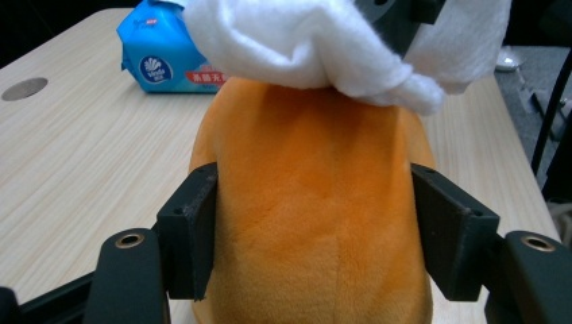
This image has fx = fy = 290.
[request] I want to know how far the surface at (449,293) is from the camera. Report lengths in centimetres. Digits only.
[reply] 7.2
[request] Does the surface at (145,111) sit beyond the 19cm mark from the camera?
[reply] Yes.
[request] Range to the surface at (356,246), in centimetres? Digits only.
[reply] 7.4
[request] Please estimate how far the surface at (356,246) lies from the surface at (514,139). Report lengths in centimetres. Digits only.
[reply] 21.9
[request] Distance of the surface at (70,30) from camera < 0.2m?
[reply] No.
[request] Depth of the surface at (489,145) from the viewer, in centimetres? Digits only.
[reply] 22.0
